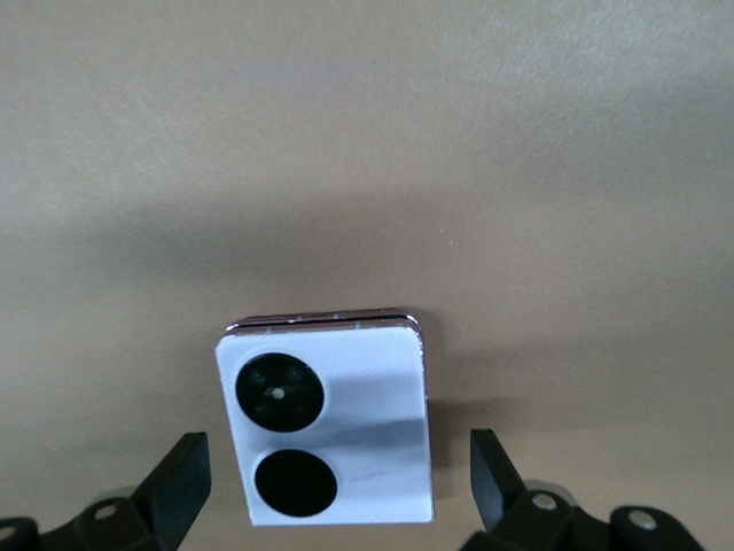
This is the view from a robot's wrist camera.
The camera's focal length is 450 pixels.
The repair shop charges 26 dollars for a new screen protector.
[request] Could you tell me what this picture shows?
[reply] A pale folding phone with two big round black circles on its cover lies on a plain beige surface, with two black gripper fingers reaching in from the bottom corners.
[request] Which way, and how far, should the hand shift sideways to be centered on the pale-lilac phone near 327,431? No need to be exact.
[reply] Left by 4 mm
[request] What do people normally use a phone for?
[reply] It's normally used for calling, messaging and going online.
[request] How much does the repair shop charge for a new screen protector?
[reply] 26 dollars
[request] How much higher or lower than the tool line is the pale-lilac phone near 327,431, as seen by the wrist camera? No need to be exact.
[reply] Up by 6 mm
